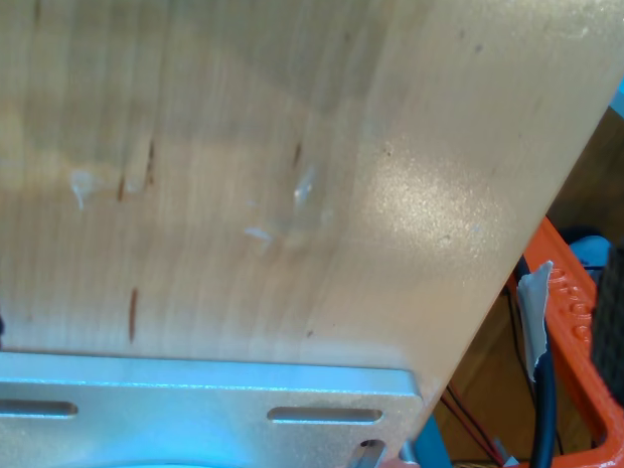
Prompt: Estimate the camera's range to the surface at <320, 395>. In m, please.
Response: 0.156m

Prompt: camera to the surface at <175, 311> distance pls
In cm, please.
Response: 14.0cm

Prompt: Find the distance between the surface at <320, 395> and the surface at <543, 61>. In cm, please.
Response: 9.3cm

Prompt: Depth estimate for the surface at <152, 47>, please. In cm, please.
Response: 10.5cm

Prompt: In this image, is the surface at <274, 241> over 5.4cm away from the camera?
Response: yes

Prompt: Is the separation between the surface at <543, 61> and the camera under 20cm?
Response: yes

